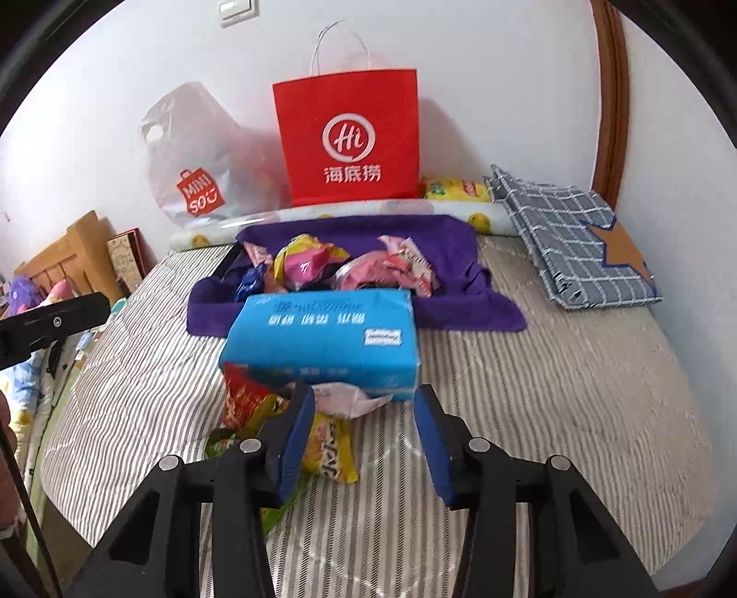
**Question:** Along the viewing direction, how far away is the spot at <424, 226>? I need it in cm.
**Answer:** 41.4

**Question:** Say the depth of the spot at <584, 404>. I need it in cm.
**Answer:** 20.3

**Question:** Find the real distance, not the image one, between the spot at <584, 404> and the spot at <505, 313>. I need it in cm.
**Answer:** 13.0

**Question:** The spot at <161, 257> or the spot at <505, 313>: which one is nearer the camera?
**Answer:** spot at <505, 313>

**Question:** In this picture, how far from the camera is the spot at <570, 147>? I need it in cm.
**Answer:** 42.1

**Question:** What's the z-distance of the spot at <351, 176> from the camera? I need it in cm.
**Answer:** 43.6

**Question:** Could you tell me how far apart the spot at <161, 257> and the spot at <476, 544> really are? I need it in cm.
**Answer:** 96.3

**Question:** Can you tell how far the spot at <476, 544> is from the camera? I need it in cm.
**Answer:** 4.2

